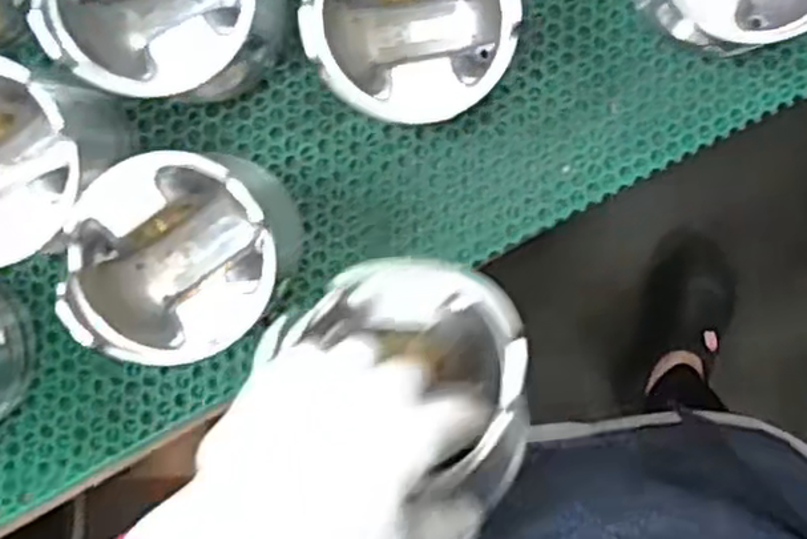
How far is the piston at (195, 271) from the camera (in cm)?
50.0
